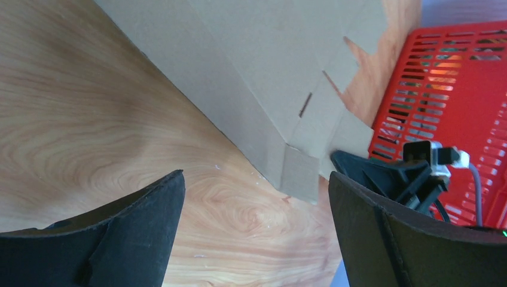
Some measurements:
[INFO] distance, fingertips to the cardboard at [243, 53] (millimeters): 100
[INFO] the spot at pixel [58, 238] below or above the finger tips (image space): below
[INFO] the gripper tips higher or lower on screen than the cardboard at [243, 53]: lower
